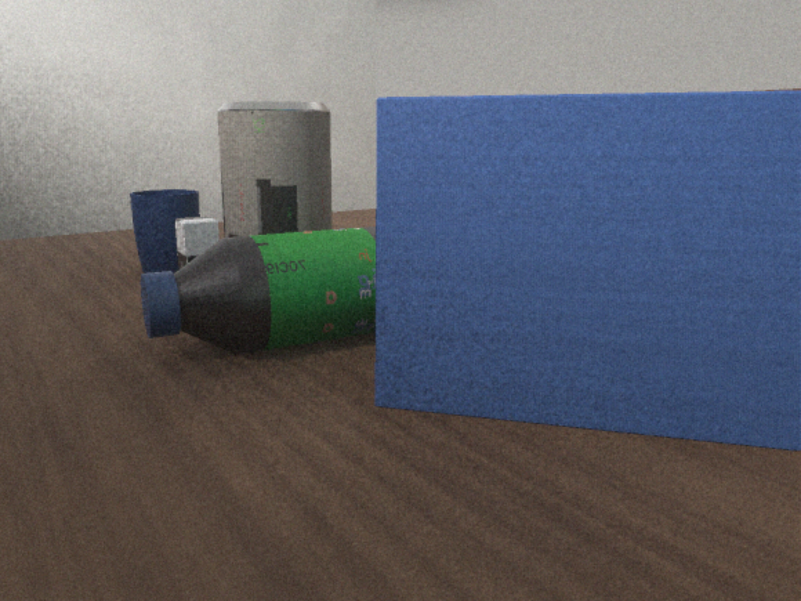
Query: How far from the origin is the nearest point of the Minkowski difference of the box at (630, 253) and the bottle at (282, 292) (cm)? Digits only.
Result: 2
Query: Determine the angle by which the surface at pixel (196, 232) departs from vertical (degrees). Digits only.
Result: 0
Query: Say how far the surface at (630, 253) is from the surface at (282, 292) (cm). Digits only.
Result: 15
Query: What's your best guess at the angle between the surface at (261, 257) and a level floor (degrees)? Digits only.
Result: 40
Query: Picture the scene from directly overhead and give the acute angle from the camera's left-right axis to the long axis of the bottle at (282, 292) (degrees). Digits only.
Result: 30
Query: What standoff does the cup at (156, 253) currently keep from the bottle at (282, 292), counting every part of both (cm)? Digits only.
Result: 15
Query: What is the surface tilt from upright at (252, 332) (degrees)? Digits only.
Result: 24
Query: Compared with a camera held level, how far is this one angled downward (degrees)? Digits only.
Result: 16
